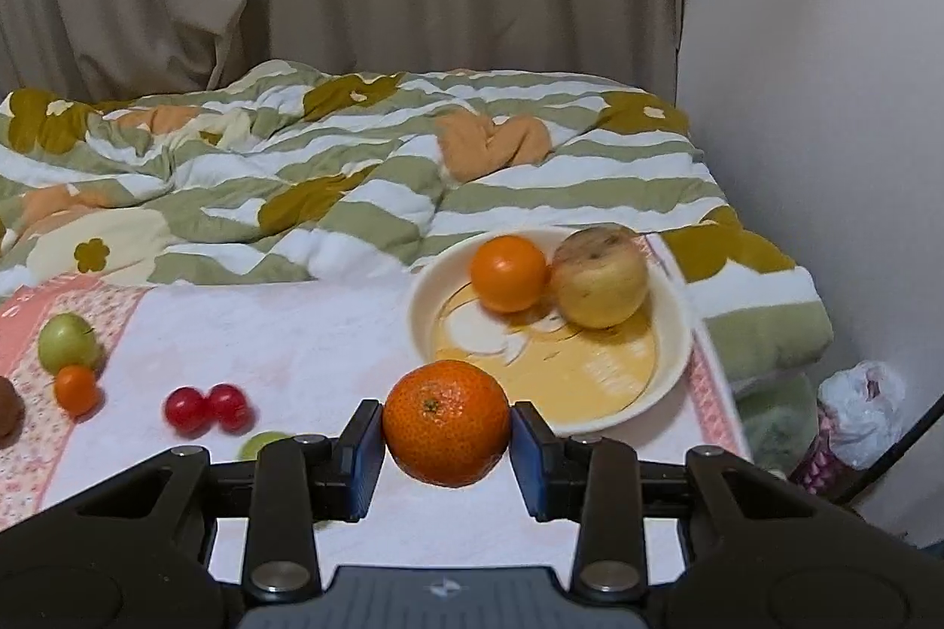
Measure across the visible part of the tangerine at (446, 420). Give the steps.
True size ~ 3.1 cm
Edge pixels: (446, 360), (446, 487)
Size in pixels = 487 - 360 = 127 px
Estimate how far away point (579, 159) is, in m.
0.947
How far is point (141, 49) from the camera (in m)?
1.254
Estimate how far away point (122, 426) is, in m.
0.351
